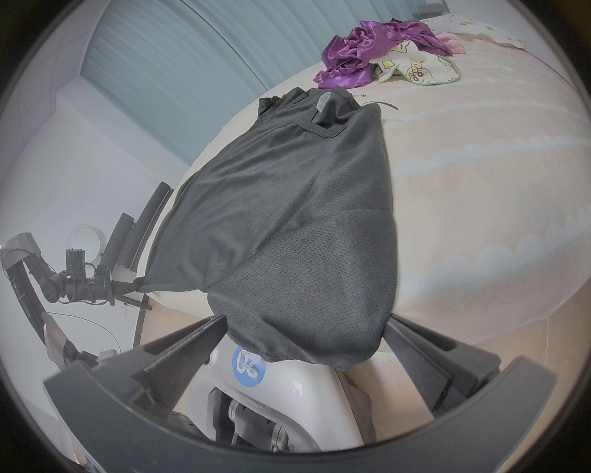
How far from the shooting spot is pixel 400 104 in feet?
0.434

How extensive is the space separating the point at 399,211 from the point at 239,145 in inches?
15.14

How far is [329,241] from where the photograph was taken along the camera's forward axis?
0.087m

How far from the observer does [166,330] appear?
1.010 m

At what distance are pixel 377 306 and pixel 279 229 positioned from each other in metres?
0.084

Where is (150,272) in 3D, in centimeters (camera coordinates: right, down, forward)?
(-37.0, 9.2, 31.3)

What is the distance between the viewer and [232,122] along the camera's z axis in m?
0.846

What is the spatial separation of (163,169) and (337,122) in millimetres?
2592

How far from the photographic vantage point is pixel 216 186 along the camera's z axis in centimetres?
27.9

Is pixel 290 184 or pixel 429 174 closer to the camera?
pixel 429 174

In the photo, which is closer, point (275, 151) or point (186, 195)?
point (275, 151)

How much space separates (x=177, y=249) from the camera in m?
0.253

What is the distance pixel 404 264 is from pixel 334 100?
0.189m

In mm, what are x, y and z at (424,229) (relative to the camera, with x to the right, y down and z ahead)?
(72, -4, 74)

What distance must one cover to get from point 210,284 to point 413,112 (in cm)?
27.6

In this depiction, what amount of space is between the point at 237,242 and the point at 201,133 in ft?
7.390

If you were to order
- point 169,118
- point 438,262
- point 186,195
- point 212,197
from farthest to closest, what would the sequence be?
point 169,118
point 186,195
point 212,197
point 438,262

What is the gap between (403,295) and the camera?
7.1 cm

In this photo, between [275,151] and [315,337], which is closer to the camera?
[315,337]

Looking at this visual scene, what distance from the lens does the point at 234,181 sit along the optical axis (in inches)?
9.31

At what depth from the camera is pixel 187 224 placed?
27.5 cm

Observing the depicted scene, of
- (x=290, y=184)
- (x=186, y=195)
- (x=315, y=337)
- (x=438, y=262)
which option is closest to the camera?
(x=438, y=262)

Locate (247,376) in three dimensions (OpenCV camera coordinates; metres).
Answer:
(-0.094, 0.276, 0.245)
